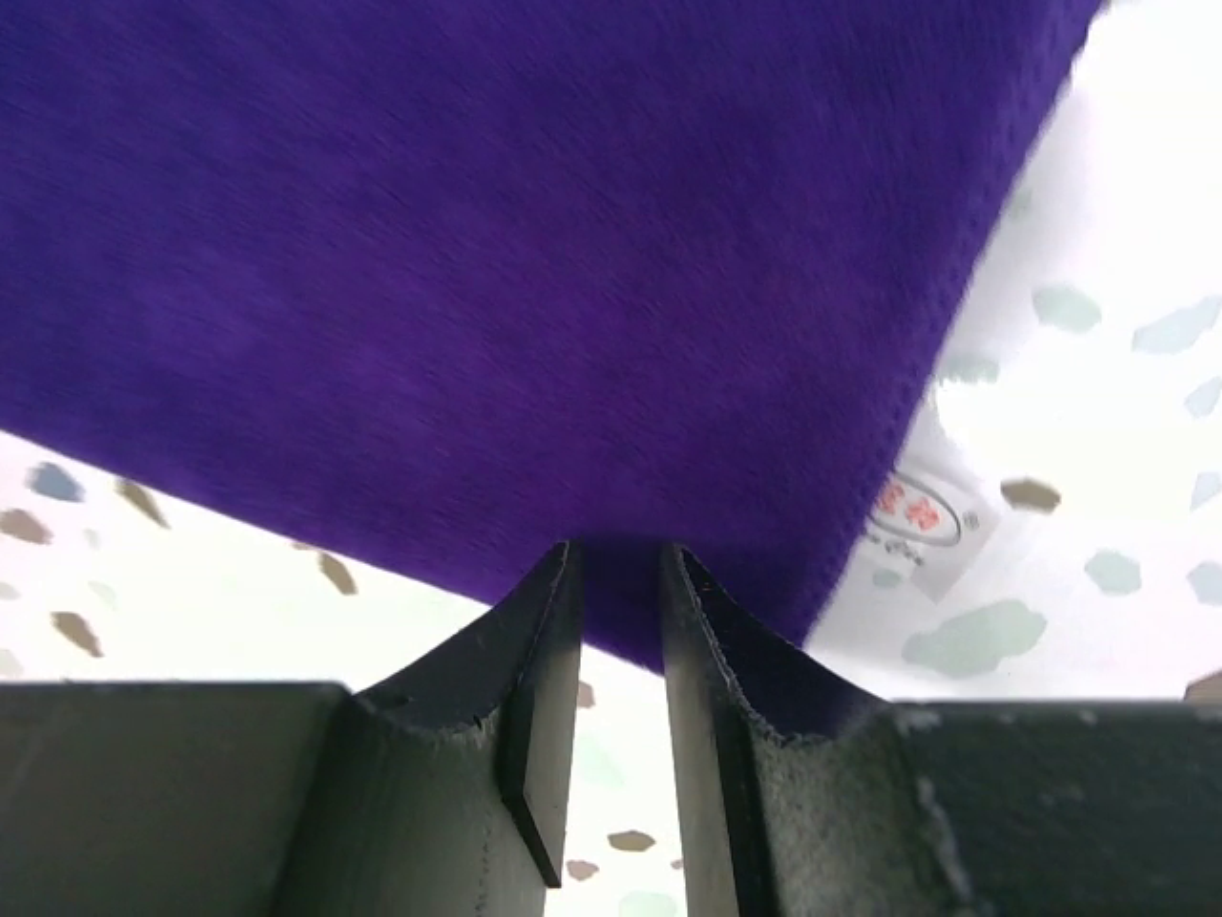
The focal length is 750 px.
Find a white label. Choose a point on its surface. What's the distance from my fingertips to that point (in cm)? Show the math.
Where the fingertips would meet: pixel (619, 560), depth ≈ 14.9 cm
White label: pixel (930, 524), depth ≈ 14.7 cm
Forward = object depth - fingertip depth = 14.7 - 14.9 = -0.2 cm
Right of the fingertips ≈ 6.1 cm
Down from the fingertips ≈ -0.7 cm
Total distance = √(forward² + right² + down²) = √((-0.2)² + 6.1² + (-0.7)²) = 6.1 cm
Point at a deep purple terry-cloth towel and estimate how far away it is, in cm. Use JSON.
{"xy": [434, 287], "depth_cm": 15.0}
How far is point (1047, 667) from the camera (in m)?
0.15
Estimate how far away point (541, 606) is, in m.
0.11
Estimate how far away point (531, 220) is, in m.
0.14
